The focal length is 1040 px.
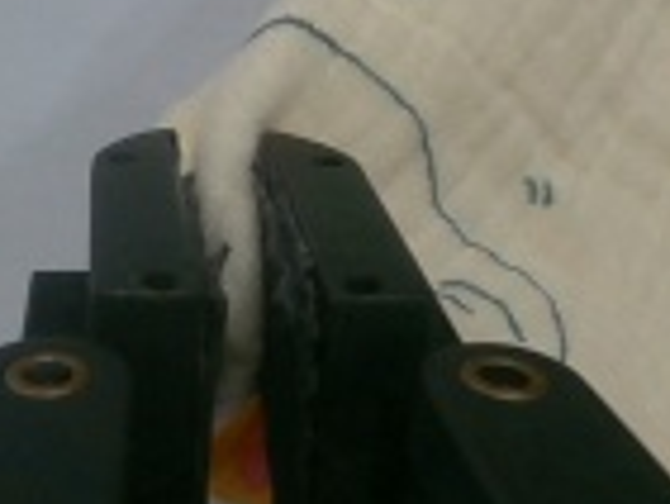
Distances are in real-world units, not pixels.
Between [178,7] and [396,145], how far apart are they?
0.160 feet

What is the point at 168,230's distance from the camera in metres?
0.09

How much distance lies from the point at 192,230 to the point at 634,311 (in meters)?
0.07

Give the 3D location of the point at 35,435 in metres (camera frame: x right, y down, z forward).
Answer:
(-0.020, 0.012, 0.068)

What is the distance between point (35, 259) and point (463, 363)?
0.08m

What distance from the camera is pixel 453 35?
5.89 inches

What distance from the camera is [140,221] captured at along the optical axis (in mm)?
93

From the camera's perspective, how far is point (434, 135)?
0.469ft

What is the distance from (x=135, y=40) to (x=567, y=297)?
0.07 metres

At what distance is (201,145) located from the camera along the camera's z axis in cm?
12.3

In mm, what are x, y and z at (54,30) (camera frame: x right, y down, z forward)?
(-44, -35, 157)

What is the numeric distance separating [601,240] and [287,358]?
0.234 ft

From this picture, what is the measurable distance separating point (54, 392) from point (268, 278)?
33mm

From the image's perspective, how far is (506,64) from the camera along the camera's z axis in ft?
0.50

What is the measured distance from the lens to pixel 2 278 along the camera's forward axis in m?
0.14

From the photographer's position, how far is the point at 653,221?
15.5 cm

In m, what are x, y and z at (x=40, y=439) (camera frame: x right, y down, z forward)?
(-0.020, 0.013, 0.067)

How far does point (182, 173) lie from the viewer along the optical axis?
10.8cm
